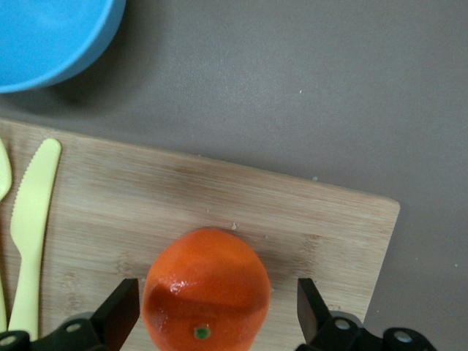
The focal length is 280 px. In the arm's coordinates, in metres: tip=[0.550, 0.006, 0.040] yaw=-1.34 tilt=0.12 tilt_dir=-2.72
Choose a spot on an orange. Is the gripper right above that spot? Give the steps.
Orange: pixel (207, 292)
Where the gripper would land: (218, 285)
Error right in the picture ≈ -0.004 m
Error up in the picture ≈ 0.009 m (measured parallel to the ground, though from here the point appears below the landing spot)
Picture right, in the arm's axes = (cos(yaw), sin(yaw)) = (cos(-1.34), sin(-1.34)) = (0.229, -0.973)
Picture up, in the arm's axes = (-sin(yaw), cos(yaw)) = (0.973, 0.229)
Move = error right * picture right + error up * picture up = -0.004 * (0.229, -0.973) + 0.009 * (0.973, 0.229) = (0.008, 0.006) m
Target = tip + move = (0.550, 0.006) + (0.008, 0.006) = (0.558, 0.012) m
Distance to move = sqrt(0.008^2 + 0.006^2) = 0.010 m
Lined up (within 0.02 m)? 0.010 < 0.02, so yes
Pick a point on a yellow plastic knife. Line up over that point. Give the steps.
Yellow plastic knife: pixel (34, 191)
Where the gripper would land: (218, 285)
Error right in the picture ≈ -0.117 m
Error up in the picture ≈ 0.051 m
Picture right, in the arm's axes = (cos(yaw), sin(yaw)) = (cos(-1.34), sin(-1.34)) = (0.229, -0.973)
Picture up, in the arm's axes = (-sin(yaw), cos(yaw)) = (0.973, 0.229)
Move = error right * picture right + error up * picture up = -0.117 * (0.229, -0.973) + 0.051 * (0.973, 0.229) = (0.023, 0.126) m
Target = tip + move = (0.550, 0.006) + (0.023, 0.126) = (0.573, 0.132) m
Distance to move = sqrt(0.023^2 + 0.126^2) = 0.128 m
Lined up before the move (within 0.02 m)? 0.128 >= 0.02, so no
